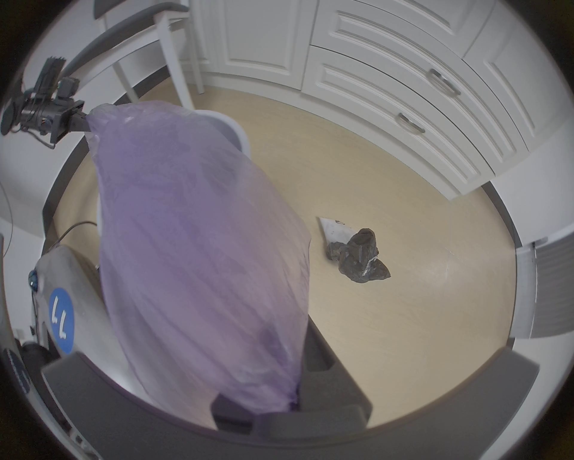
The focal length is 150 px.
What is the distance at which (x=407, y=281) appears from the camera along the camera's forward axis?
38.5 cm

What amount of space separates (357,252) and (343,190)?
25.1cm

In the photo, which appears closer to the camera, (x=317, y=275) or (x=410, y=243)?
(x=317, y=275)

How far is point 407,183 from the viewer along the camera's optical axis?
486mm

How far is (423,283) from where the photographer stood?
0.386 m

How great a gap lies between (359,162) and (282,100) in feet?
1.342

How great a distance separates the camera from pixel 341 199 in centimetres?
43.2

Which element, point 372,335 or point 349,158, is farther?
point 349,158

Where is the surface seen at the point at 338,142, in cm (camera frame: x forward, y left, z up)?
(50.0, -19.0, 31.9)

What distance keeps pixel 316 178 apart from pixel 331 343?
44.8 centimetres

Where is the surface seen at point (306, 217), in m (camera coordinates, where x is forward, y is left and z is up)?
(0.407, -0.054, 0.034)

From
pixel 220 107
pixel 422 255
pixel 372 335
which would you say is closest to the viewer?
pixel 372 335

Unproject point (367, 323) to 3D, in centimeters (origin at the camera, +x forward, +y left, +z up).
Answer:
(34.4, -21.5, -24.7)

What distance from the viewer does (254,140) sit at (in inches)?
18.23

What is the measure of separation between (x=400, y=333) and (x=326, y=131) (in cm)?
72.0

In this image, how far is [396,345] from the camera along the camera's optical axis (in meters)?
0.330

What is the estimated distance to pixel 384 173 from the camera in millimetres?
482

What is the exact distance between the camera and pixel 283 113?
51.9cm

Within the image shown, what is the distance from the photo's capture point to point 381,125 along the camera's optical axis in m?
0.427

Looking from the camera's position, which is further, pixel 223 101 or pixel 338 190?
pixel 223 101

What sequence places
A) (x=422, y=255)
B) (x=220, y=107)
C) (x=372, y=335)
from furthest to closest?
(x=220, y=107), (x=422, y=255), (x=372, y=335)

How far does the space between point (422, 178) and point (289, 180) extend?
22.80 inches

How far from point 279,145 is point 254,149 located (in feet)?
0.266
